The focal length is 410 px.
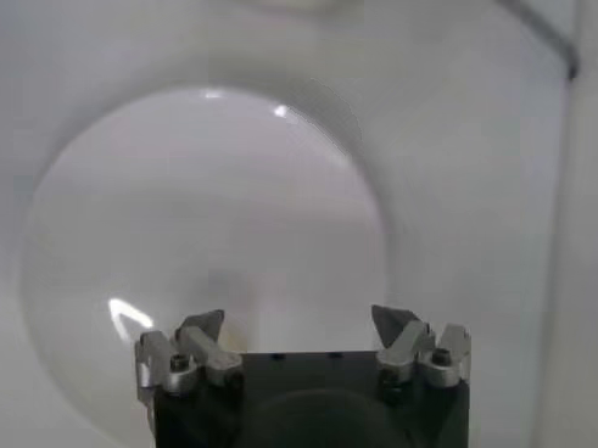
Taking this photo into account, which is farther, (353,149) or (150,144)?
(353,149)

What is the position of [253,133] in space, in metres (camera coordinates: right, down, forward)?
(-0.043, -0.085, 0.380)

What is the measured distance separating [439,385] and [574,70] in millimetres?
477

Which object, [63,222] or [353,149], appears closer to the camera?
[63,222]

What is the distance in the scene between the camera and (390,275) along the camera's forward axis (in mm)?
410

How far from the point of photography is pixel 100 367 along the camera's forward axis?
1.154ft

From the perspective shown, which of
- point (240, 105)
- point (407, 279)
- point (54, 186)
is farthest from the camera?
point (407, 279)

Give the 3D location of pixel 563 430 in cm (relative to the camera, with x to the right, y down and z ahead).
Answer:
(27.4, 21.4, 41.9)

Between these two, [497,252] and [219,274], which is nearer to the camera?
[219,274]

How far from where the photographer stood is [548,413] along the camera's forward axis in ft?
1.433

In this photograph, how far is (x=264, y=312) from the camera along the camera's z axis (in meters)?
0.384

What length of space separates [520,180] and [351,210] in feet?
0.676

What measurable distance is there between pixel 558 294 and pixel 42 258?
1.709 feet

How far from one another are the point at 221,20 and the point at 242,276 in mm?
252

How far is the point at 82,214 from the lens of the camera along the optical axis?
13.71 inches

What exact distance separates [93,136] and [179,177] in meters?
0.079

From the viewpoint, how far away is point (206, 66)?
39.0 cm

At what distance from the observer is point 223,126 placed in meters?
0.374

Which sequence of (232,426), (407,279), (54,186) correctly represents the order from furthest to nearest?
(407,279), (54,186), (232,426)

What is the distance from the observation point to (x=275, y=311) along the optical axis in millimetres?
386

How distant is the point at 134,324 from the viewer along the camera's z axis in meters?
0.359

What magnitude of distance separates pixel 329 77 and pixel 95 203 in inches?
10.07

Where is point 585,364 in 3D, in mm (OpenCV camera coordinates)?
(290, 142, 410)
